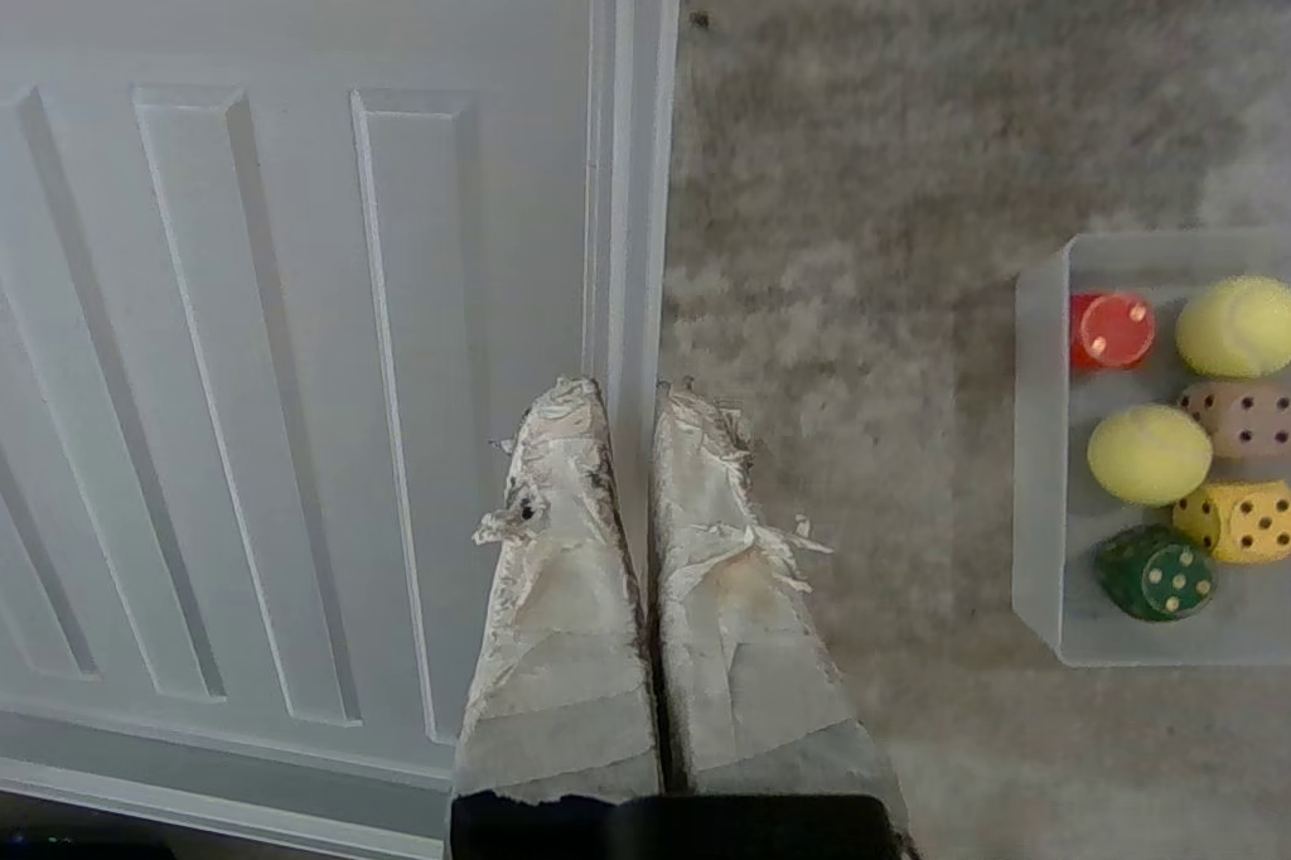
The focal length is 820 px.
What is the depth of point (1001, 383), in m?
0.567
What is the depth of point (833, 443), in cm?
57.8
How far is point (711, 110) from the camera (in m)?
0.570
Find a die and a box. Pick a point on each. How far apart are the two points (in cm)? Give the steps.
Die: at (1244, 420), depth ≈ 50.9 cm
Box: at (1044, 505), depth ≈ 52.1 cm
Difference across the image ≈ 13.1 cm
Depth difference = 52.1 − 50.9 = 1.2 cm
Total distance = √(difference across the image² + depth difference²) = √(13.1² + 1.2²) = 13.2 cm
